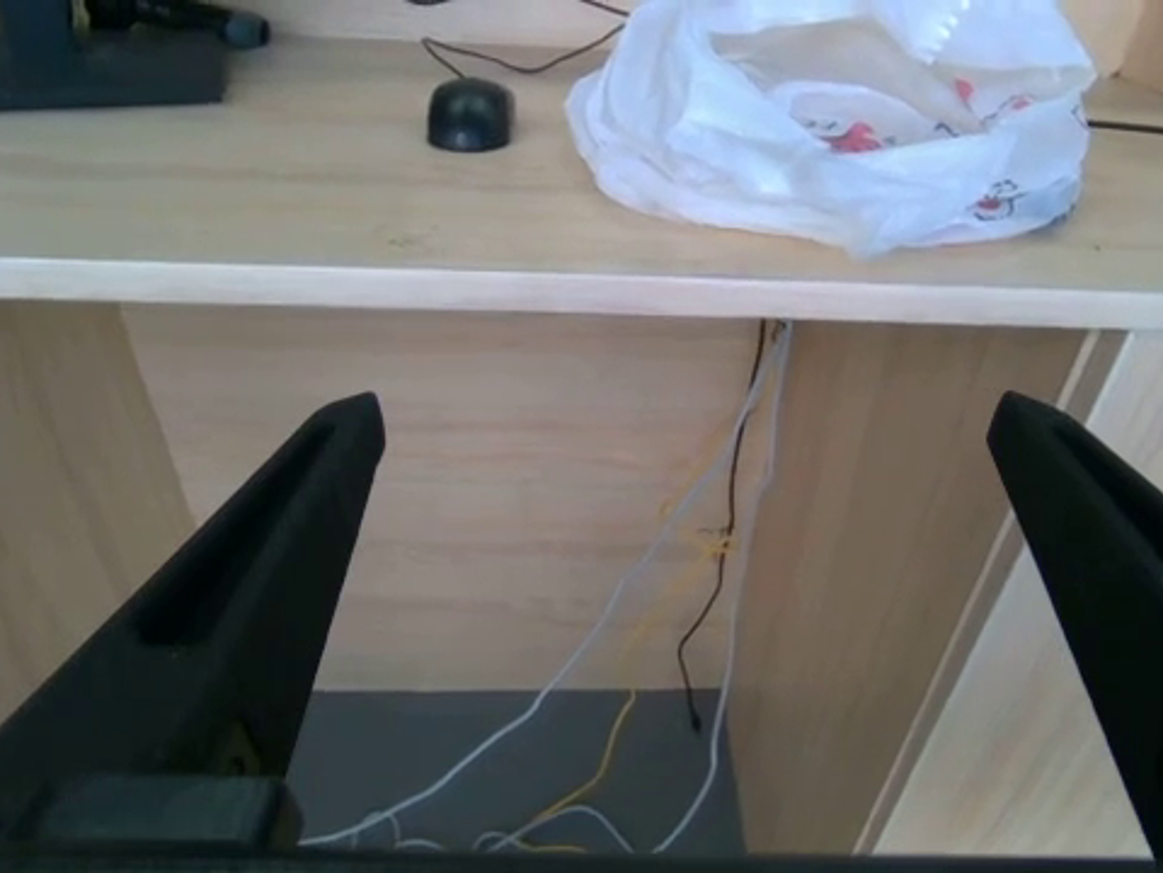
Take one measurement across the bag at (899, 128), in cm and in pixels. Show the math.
Physical size ≈ 27.4 cm
Opposite edges: (573, 128), (1084, 128)
Size in pixels = 1084 - 573 = 511 px
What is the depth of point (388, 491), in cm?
97.7
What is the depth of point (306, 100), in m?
0.524
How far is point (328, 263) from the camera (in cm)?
33.0
